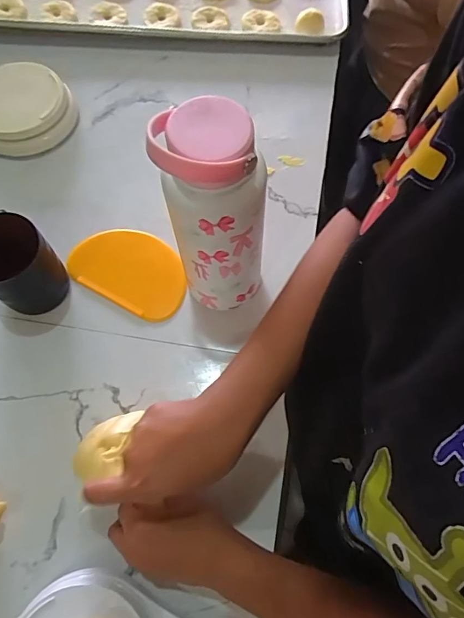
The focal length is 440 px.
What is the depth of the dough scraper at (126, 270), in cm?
54.4
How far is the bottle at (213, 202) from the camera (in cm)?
42.7
